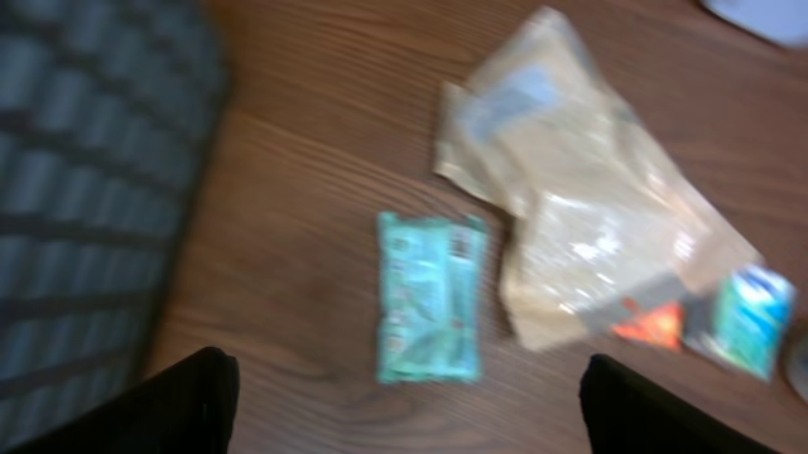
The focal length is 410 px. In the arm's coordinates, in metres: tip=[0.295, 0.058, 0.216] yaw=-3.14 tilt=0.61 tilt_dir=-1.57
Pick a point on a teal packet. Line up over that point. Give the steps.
Teal packet: pixel (433, 247)
Going straight down, the gripper lands at: (402, 318)
Error right in the image ~ 0.022 m
Error up in the image ~ 0.052 m
Image right, in the arm's axes = (cos(yaw), sin(yaw)) = (cos(-3.14), sin(-3.14)) = (-1.000, -0.002)
Image up, in the arm's axes = (-sin(yaw), cos(yaw)) = (0.002, -1.000)
Move = error right * image right + error up * image up = 0.022 * (-1.000, -0.002) + 0.052 * (0.002, -1.000) = (-0.022, -0.052) m
New position = tip + move = (0.295, 0.058) + (-0.022, -0.052) = (0.273, 0.006) m
Distance to move = sqrt((-0.022)**2 + (-0.052)**2) = 0.056 m
Lined up before the move (within 0.02 m)? 0.056 >= 0.02, so no
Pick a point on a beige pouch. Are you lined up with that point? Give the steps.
Beige pouch: pixel (624, 245)
Going straight down, the gripper lands at: (402, 318)
Error right in the image ~ 0.146 m
Error up in the image ~ 0.052 m
Image right, in the arm's axes = (cos(yaw), sin(yaw)) = (cos(-3.14), sin(-3.14)) = (-1.000, -0.002)
Image up, in the arm's axes = (-sin(yaw), cos(yaw)) = (0.002, -1.000)
Move = error right * image right + error up * image up = 0.146 * (-1.000, -0.002) + 0.052 * (0.002, -1.000) = (-0.146, -0.052) m
New position = tip + move = (0.295, 0.058) + (-0.146, -0.052) = (0.149, 0.006) m
Distance to move = sqrt((-0.146)**2 + (-0.052)**2) = 0.155 m
Lined up (within 0.02 m)? 0.155 >= 0.02, so no
